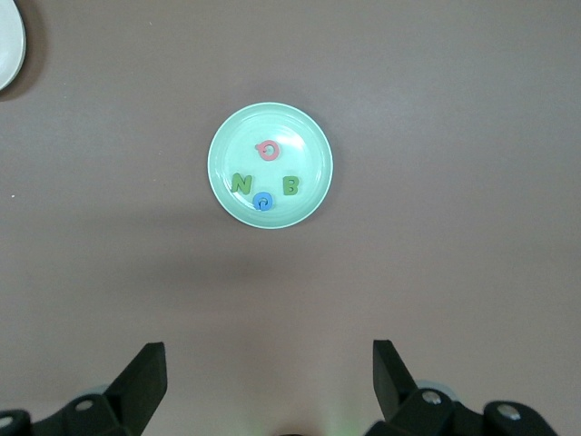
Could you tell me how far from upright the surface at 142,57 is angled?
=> ~90°.
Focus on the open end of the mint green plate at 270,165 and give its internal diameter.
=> ~0.186 metres.
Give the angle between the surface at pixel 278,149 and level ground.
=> ~1°.
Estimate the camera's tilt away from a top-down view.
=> ~10°.
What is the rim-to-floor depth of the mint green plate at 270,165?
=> ~0.020 metres.
